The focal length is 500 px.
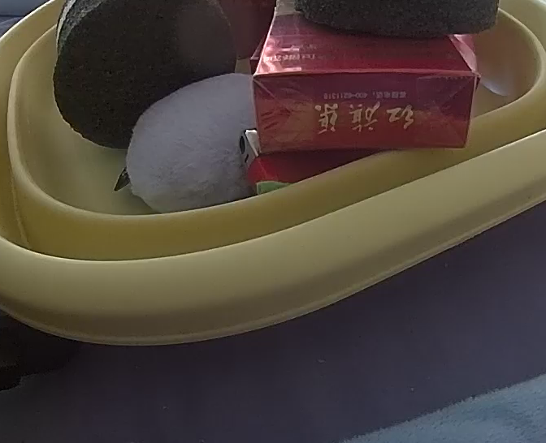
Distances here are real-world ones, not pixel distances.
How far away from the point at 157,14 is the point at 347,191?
0.093m

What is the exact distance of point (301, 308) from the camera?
0.354ft

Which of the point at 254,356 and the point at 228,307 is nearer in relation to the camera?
the point at 228,307

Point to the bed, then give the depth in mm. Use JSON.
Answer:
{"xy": [447, 272], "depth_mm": 139}

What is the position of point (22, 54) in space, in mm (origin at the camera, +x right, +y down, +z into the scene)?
(-129, -87, 226)

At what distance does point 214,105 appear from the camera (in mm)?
160

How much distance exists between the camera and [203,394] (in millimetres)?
121

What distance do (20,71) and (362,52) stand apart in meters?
0.161

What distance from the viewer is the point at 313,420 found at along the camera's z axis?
112 millimetres

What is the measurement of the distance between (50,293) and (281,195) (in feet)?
0.201

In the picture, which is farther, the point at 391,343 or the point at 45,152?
the point at 45,152

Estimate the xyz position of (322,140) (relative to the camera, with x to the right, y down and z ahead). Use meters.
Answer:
(0.013, -0.022, 0.136)

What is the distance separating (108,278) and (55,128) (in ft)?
0.409

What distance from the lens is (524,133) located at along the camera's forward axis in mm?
154

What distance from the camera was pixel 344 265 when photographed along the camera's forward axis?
0.353ft

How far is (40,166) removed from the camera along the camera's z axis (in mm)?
173

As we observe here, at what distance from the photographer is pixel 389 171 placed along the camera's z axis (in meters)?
0.134

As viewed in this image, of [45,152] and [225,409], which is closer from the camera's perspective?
[225,409]
